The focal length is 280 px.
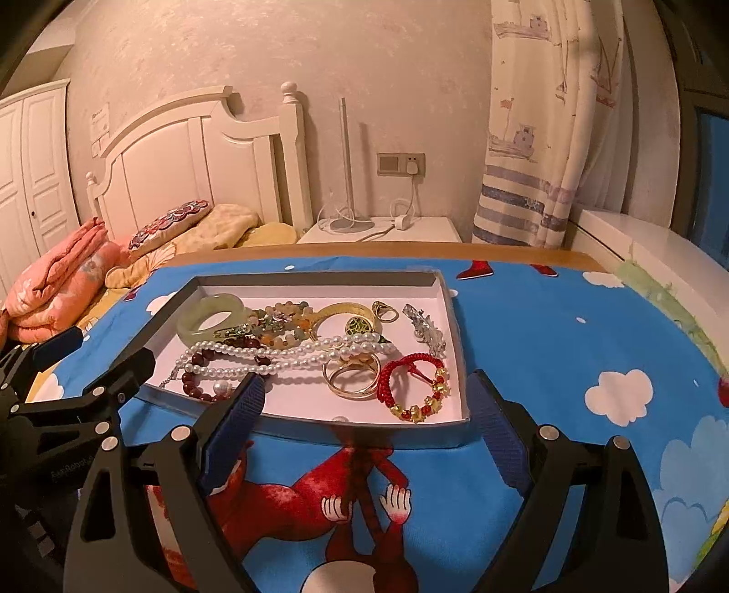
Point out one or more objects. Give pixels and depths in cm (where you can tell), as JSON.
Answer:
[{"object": "grey tray", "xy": [458, 346], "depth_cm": 18.8}, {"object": "pearl necklace", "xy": [291, 351]}, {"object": "dark red bead bracelet", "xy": [196, 386]}, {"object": "blue cloth", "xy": [569, 346], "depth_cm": 21.0}, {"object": "white nightstand", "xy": [429, 231], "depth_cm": 88.2}, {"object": "green jade bangle", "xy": [211, 316]}]

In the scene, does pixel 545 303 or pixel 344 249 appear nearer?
pixel 545 303

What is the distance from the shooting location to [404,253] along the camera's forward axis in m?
0.40

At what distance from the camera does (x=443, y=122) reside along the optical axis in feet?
2.70

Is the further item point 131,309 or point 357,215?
point 357,215

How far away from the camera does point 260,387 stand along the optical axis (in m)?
0.10

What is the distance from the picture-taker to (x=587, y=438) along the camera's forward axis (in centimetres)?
13.2

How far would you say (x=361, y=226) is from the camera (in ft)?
3.10

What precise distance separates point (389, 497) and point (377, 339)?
109mm

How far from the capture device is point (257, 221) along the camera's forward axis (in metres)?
1.05

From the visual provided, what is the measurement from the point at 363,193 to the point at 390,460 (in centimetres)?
99.9

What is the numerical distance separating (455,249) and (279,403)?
327 millimetres

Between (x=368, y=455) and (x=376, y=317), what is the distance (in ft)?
0.42

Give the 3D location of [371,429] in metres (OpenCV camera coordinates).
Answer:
(0.002, 0.069, 0.141)

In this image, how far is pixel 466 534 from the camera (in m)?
0.10

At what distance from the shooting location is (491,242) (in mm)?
701

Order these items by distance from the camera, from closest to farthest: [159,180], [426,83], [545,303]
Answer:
[545,303]
[426,83]
[159,180]

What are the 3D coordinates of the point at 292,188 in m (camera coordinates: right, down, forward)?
(-0.281, -0.429, 0.979)
